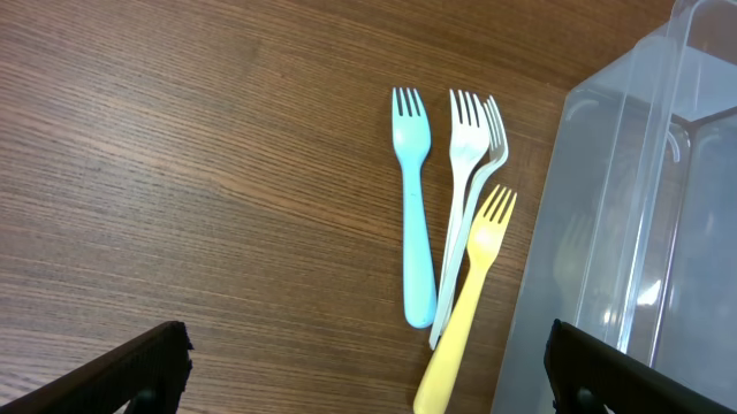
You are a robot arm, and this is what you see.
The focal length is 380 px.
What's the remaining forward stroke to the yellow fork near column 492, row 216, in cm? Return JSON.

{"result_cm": 15.8}

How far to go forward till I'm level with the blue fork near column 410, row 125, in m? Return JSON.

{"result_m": 0.170}

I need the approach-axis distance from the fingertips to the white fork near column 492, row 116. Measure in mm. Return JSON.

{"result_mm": 184}

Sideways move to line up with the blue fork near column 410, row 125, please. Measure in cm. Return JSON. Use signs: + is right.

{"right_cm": 2.7}

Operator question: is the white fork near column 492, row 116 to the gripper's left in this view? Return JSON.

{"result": false}

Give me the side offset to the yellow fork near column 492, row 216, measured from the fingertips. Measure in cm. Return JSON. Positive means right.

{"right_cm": 8.5}

